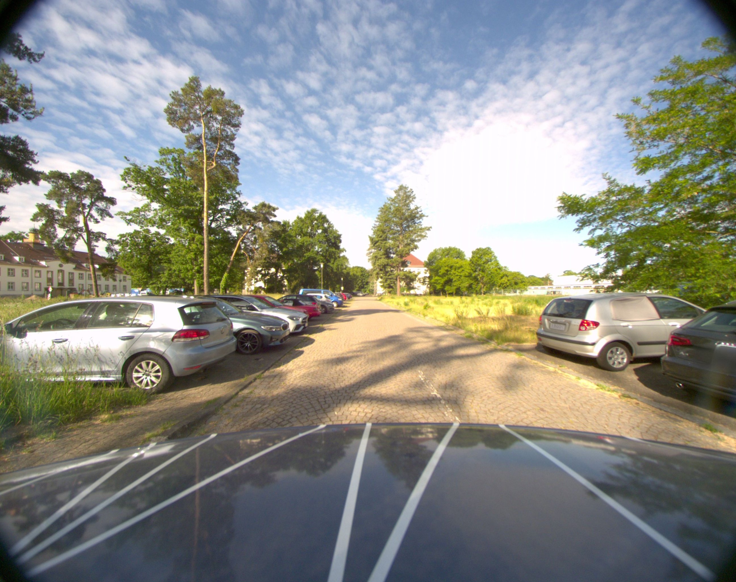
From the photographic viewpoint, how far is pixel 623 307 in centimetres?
505

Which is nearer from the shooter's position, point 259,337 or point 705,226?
point 259,337

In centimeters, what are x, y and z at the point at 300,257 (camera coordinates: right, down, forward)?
(-2048, -1078, 7649)

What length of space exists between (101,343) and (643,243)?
40.8 ft

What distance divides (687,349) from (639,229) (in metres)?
6.92

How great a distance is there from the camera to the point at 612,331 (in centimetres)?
489

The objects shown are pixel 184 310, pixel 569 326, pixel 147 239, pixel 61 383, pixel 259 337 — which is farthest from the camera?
pixel 147 239

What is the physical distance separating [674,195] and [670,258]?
6.13 ft

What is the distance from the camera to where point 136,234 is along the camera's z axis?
200 feet

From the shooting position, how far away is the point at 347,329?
11.6m

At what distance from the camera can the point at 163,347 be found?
12.7 feet

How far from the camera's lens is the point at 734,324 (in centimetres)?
352

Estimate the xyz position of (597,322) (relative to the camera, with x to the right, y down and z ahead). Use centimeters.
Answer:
(442, 56, 500)

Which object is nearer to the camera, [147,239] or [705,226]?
[705,226]

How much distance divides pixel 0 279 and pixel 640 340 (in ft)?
397

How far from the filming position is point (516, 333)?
27.7 feet

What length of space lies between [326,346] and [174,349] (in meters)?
4.58

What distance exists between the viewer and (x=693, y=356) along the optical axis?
3.31 m

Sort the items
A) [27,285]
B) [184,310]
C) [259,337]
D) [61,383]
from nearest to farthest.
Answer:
[61,383] → [184,310] → [259,337] → [27,285]

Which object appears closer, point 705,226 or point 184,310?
point 184,310

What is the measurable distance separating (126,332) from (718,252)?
42.4 feet

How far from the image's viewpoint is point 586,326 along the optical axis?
5.09 metres

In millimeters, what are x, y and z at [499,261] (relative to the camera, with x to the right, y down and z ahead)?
(28593, -7201, 56604)
